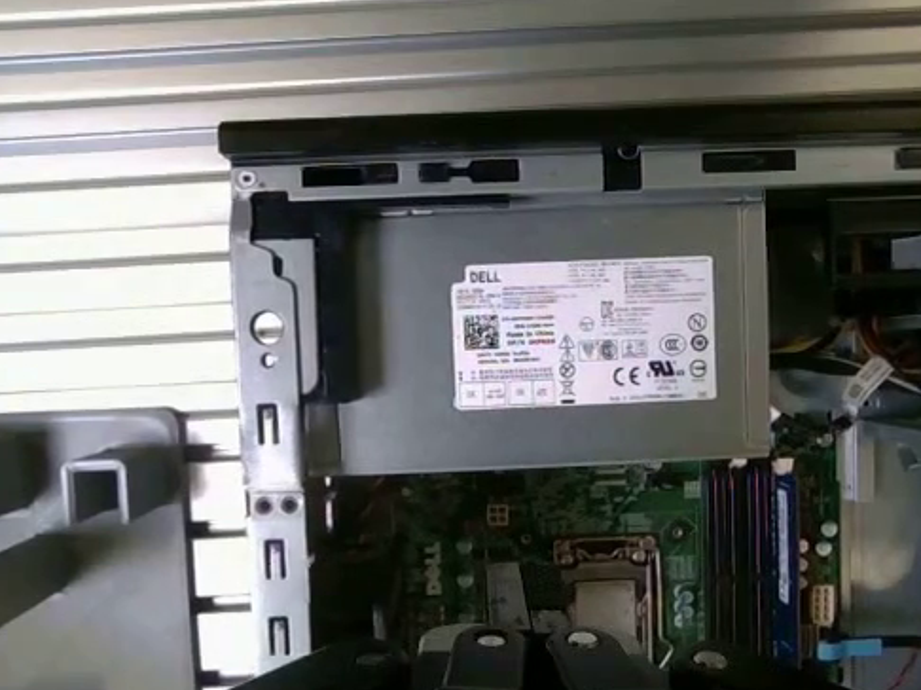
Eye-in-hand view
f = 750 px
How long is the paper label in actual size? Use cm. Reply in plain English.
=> From one end to the other, the paper label is roughly 7.9 centimetres.
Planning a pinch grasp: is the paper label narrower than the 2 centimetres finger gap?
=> No
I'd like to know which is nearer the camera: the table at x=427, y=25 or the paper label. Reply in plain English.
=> Between the table and the paper label, the one closer to the camera is the paper label.
